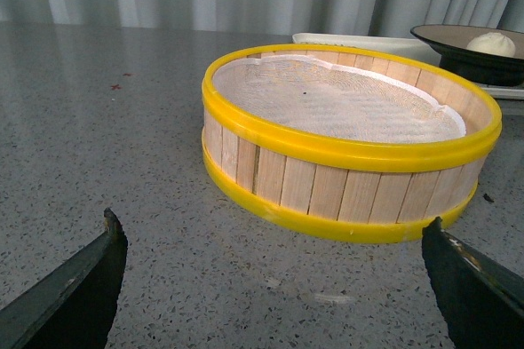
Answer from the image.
Operator: Determine the axial distance between the fingertips and the yellow-rimmed wooden steamer basket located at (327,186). Measure in cm. Round it.
Robot: ~8 cm
Operator: How far must the jaws travel forward to reach the level of the plate located at (483,68), in cm? Round it.
Robot: ~33 cm
Operator: From the jaws, how far left or right is the plate located at (483,68), in cm? Round it.
Robot: 27 cm to the right
